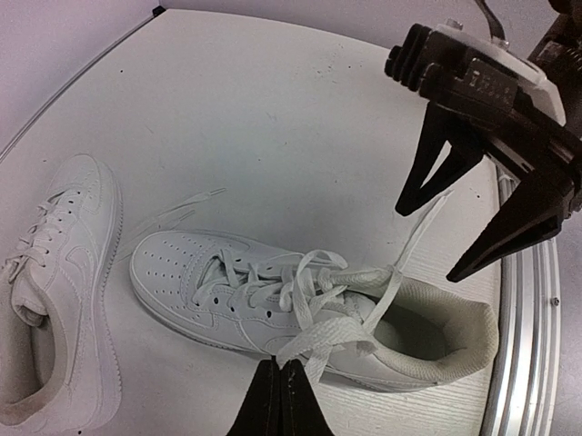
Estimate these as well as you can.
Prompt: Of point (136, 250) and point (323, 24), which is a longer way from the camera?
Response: Point (323, 24).

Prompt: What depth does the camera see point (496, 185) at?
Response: 35.8 centimetres.

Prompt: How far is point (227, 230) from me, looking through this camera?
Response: 30.6 centimetres.

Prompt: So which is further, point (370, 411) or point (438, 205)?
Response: Point (438, 205).

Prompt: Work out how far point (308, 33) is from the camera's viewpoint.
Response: 52.5 centimetres.

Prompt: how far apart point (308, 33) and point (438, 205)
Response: 40.9 centimetres.

